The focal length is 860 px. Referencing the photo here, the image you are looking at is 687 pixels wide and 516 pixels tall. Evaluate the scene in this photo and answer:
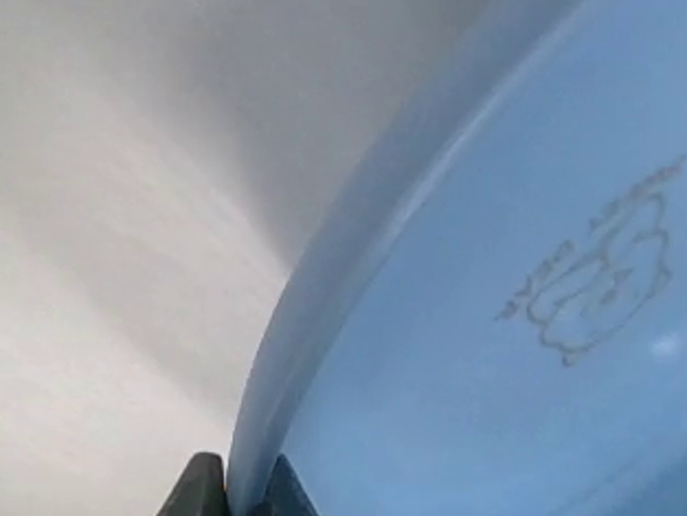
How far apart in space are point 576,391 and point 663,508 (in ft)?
0.162

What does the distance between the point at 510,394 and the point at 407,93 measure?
0.336ft

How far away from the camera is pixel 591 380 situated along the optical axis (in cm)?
19.3

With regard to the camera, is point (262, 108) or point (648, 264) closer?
point (648, 264)

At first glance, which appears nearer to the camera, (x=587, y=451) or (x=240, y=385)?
(x=587, y=451)

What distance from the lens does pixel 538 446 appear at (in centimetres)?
19.6

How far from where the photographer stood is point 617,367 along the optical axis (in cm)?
19.5

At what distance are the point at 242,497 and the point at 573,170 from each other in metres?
0.078

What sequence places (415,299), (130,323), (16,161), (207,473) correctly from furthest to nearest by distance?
1. (130,323)
2. (16,161)
3. (415,299)
4. (207,473)

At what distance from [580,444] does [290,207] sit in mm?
108

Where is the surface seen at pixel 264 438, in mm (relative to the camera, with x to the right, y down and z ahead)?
(-12, 26, 124)

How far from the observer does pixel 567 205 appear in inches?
6.12

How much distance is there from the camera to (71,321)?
0.858ft

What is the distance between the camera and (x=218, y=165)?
25.1 centimetres

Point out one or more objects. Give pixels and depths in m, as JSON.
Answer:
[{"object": "light blue plate", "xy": [615, 277], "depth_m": 0.177}]

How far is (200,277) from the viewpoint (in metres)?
0.262

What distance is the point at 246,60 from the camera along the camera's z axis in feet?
0.792

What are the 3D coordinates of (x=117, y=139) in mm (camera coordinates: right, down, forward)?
(-64, -33, 244)
